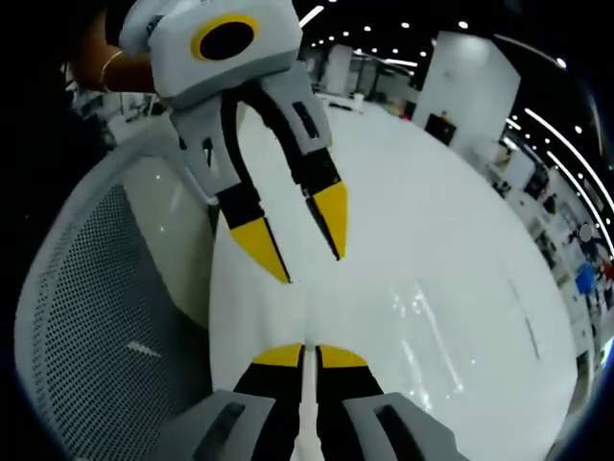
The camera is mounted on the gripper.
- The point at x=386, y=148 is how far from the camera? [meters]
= 0.581
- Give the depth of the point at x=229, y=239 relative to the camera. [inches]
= 9.7
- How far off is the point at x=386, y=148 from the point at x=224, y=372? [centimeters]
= 69.5
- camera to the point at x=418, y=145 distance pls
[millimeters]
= 733
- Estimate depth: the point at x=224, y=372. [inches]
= 5.8
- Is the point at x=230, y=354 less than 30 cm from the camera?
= yep
